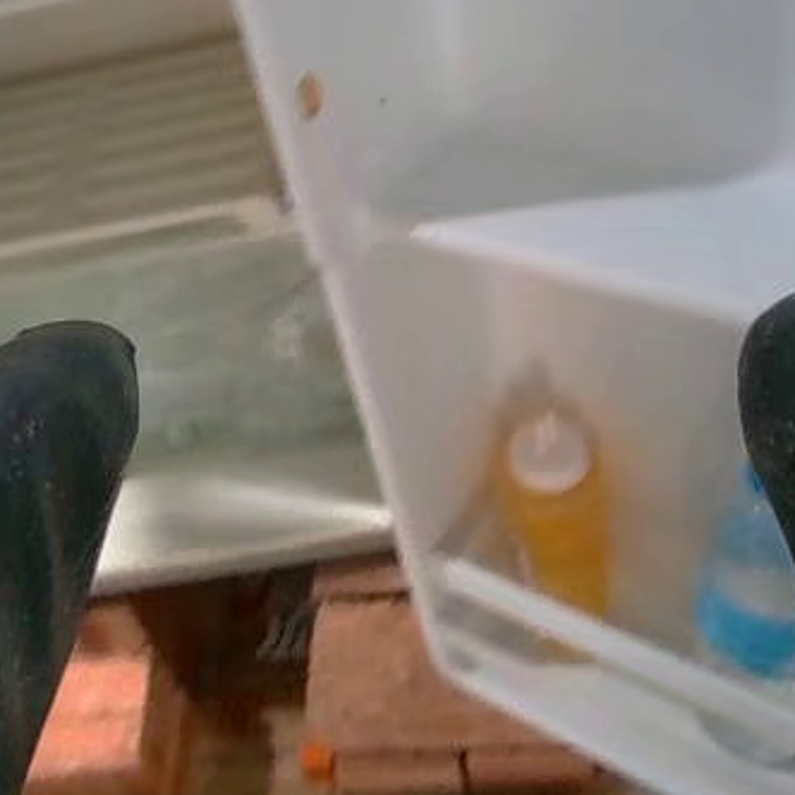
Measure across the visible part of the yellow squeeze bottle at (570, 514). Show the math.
Real span ≈ 5.2 cm
Endpoints: (514, 533), (609, 502)
Span in pixels = √((609 − 514)² + (533 − 502)²) = 100 px
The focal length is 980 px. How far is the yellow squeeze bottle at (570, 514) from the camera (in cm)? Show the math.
Distance from the camera = focal length × real span / span in pixels = 980 × 5.2 / 100 = 51.0 cm
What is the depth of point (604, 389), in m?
0.452
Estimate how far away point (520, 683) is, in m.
0.543
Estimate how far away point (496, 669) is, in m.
0.549
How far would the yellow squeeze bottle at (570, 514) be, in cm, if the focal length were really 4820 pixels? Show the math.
Distance from the camera = focal length × real span / span in pixels = 4820 × 5.2 / 100 = 250.6 cm
